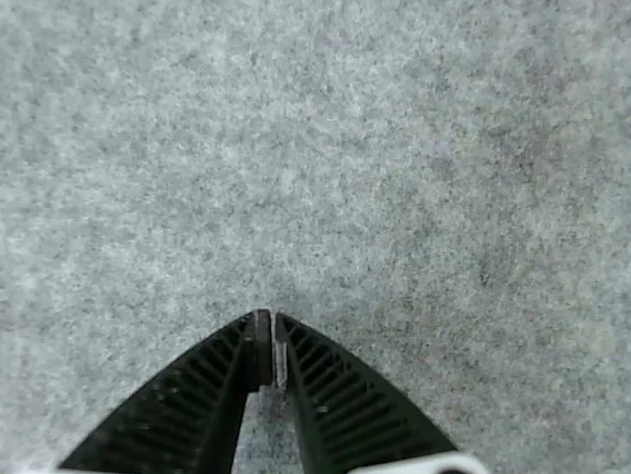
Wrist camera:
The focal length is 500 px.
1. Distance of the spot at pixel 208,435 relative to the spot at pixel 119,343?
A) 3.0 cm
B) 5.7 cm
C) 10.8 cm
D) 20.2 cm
B
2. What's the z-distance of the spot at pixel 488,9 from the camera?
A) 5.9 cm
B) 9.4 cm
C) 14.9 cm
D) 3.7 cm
C
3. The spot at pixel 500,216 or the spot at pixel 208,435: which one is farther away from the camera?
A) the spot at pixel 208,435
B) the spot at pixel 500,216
B
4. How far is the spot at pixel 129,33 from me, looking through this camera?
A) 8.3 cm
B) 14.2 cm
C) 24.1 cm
B
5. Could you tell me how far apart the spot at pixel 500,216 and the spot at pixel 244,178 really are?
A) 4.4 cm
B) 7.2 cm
B
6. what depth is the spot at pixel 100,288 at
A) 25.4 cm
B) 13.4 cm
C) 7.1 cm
B
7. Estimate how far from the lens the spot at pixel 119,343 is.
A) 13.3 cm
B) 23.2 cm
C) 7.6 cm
A
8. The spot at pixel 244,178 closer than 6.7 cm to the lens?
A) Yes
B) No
B
